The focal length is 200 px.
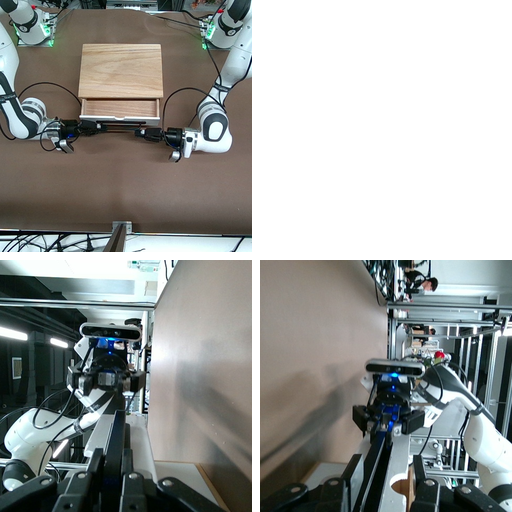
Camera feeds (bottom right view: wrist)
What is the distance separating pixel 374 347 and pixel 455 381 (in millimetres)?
539

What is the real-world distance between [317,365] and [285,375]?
0.341 ft

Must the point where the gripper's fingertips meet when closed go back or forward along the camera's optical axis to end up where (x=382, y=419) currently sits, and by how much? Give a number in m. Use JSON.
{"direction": "forward", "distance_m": 0.123}

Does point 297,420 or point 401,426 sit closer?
point 401,426

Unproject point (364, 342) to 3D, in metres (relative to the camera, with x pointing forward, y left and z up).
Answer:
(0.780, 0.079, 0.164)

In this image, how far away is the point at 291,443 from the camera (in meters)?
0.34

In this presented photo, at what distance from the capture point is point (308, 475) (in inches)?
15.20

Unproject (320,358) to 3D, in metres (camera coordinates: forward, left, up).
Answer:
(0.427, 0.133, 0.056)

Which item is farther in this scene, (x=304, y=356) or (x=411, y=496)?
(x=304, y=356)

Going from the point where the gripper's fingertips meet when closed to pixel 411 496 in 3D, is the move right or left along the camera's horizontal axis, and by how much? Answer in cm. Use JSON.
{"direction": "right", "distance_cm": 4.0}

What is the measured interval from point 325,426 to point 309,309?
0.24 m

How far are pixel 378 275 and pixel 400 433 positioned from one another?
0.88m

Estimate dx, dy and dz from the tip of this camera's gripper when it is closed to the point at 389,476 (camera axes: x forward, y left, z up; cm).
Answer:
(4.4, -0.2, -2.8)

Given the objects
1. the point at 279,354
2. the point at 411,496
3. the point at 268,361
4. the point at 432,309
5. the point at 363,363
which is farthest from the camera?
the point at 432,309

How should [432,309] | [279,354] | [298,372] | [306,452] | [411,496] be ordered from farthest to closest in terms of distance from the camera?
[432,309]
[306,452]
[298,372]
[411,496]
[279,354]

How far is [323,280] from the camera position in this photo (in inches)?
16.43

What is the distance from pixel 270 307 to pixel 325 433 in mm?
283

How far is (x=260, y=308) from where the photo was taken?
260 millimetres

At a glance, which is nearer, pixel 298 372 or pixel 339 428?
pixel 298 372

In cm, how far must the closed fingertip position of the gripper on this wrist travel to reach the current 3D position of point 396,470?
6.4

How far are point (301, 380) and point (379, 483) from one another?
0.786ft

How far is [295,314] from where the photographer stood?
0.33 metres

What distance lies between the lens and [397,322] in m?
1.90

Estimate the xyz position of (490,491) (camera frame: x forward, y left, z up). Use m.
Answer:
(0.547, -0.295, -0.298)

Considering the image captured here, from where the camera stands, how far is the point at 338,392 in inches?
21.22

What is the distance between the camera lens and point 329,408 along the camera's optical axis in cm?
48.6

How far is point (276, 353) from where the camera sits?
0.29m
